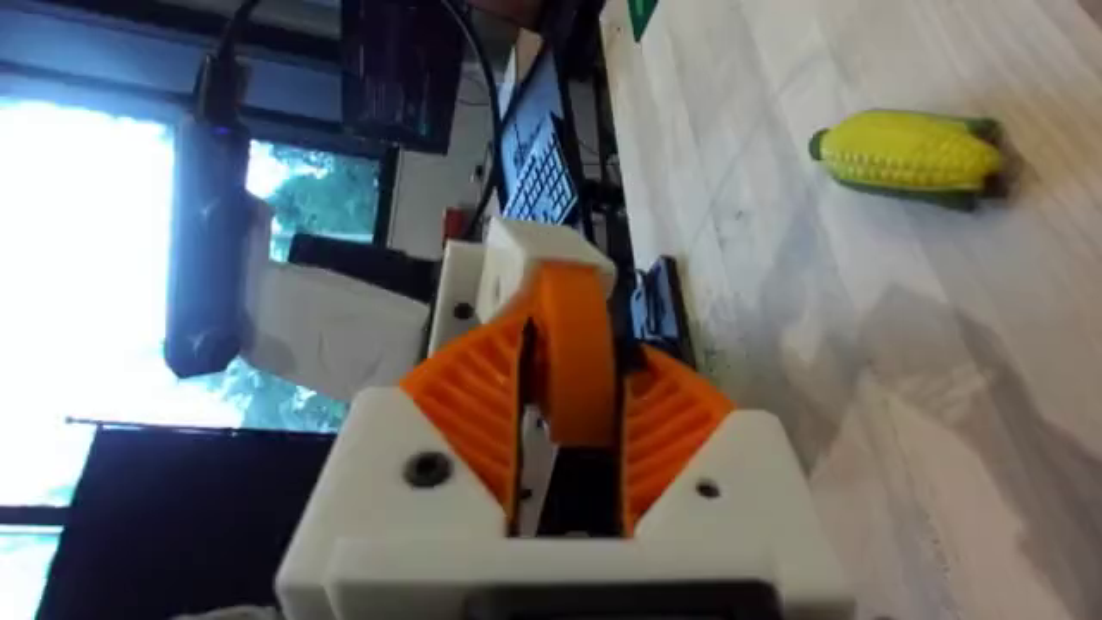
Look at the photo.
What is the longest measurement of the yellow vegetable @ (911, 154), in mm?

87 millimetres or so.

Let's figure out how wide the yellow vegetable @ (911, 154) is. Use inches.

1.3 inches wide.

